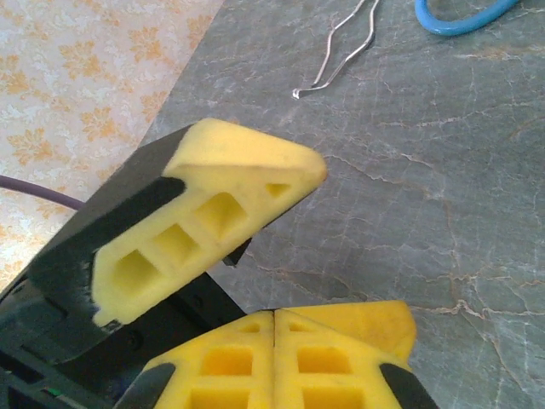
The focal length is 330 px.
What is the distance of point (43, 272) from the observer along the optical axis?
69mm

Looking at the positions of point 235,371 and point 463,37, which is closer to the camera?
point 235,371

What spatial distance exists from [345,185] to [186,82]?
30.8 cm

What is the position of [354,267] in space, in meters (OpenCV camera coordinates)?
(0.054, 0.045, 0.227)

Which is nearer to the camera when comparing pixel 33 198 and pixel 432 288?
pixel 432 288

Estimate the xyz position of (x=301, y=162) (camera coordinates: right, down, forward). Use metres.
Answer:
(0.006, -0.010, 0.082)

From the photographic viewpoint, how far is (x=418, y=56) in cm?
24.9

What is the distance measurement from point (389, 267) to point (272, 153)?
160 millimetres

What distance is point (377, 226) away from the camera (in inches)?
8.92

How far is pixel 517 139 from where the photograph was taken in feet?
0.630

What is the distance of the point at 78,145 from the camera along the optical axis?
0.504m

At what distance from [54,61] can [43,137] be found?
4.21 inches

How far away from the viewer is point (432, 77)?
23.7cm

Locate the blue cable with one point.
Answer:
(462, 26)

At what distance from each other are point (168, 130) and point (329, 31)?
9.50 inches

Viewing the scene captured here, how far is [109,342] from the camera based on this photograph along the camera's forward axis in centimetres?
9.5

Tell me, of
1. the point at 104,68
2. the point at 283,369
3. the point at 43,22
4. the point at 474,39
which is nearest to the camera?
the point at 283,369

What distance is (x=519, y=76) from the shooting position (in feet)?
0.663
